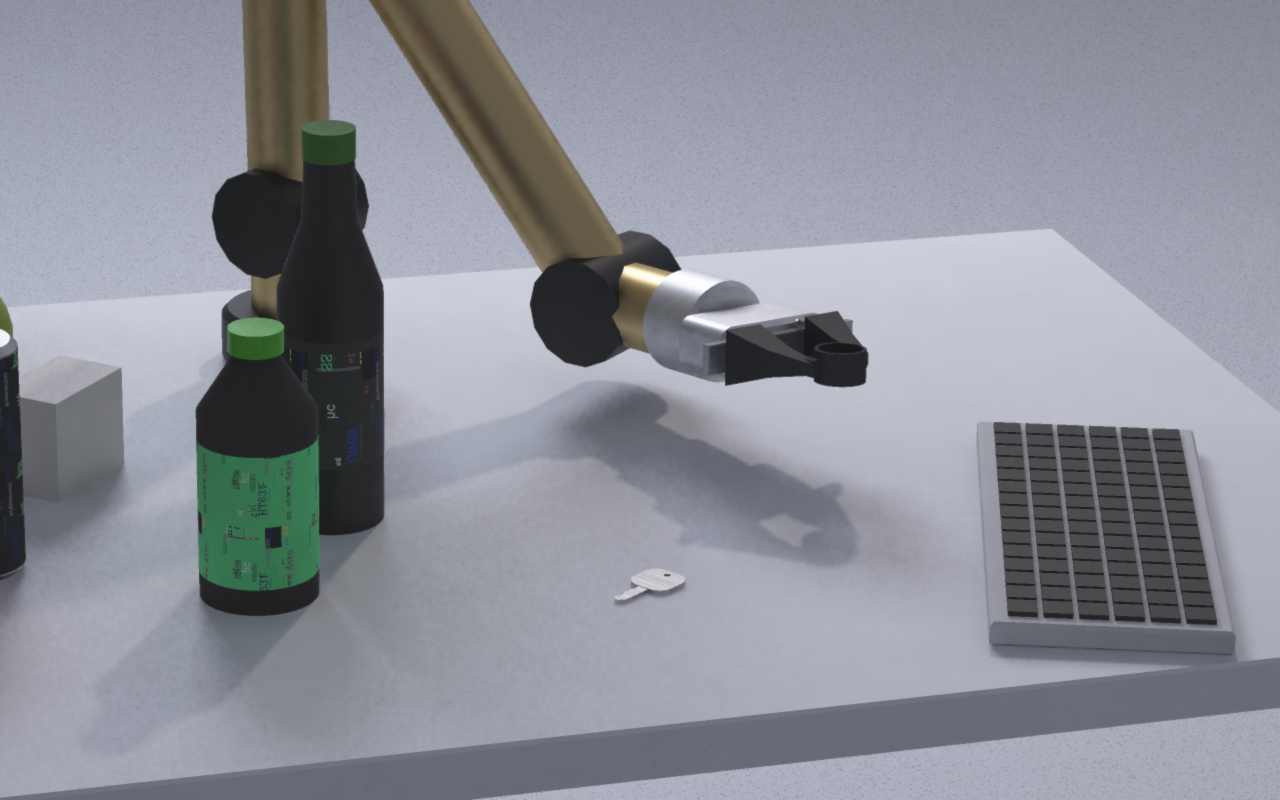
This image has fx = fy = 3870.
**Question:** Estimate depth: the keyboard at (1099, 540). (in centimeters) Return JSON.
**Answer:** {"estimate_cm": 216}

**Question:** Estimate depth: the point at (1100, 633). (in centimeters) Return JSON.
**Answer:** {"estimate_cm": 206}

**Question:** Estimate depth: the bottle at (337, 330). (in centimeters) Return JSON.
**Answer:** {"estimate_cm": 215}

**Question:** Estimate depth: the block at (70, 426). (in centimeters) Return JSON.
**Answer:** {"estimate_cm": 222}

**Question:** Estimate depth: the point at (1018, 454). (in centimeters) Return JSON.
**Answer:** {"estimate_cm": 228}

**Question:** Estimate depth: the point at (114, 586). (in centimeters) Return JSON.
**Answer:** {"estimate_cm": 212}

**Question:** Can you tell how far the key at (652, 584) is from the camera, in centimeters? Return JSON.
**Answer:** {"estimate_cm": 213}

**Question:** Please report the distance between the lens and the point at (714, 353). (in centimeters) Return JSON.
**Answer:** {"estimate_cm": 224}

